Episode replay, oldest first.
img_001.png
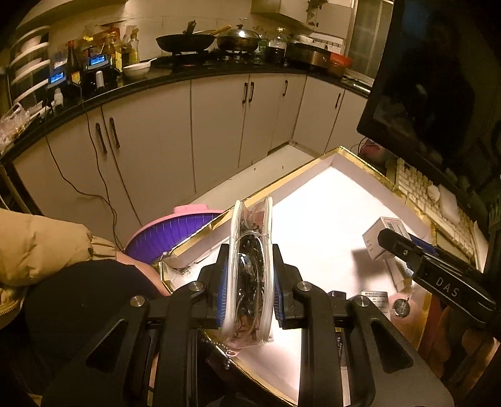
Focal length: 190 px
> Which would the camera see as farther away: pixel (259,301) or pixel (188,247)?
Pixel (188,247)
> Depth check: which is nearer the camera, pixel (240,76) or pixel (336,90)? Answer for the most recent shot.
Pixel (240,76)
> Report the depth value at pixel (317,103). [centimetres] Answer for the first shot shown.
About 138 centimetres
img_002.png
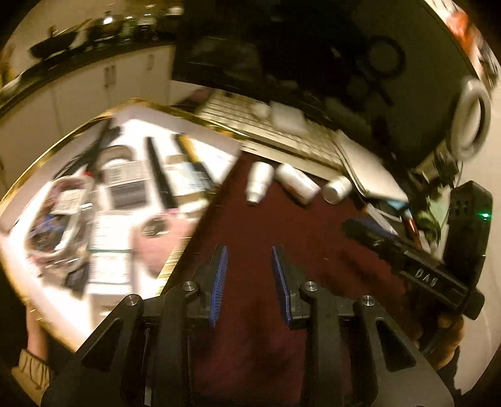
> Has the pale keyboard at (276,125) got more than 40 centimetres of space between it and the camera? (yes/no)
No
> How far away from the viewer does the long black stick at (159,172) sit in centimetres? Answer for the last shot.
About 21 centimetres
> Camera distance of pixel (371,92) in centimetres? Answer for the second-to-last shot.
About 28 centimetres
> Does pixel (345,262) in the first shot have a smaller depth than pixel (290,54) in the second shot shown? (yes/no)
Yes
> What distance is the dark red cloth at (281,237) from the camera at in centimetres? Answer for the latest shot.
About 22 centimetres
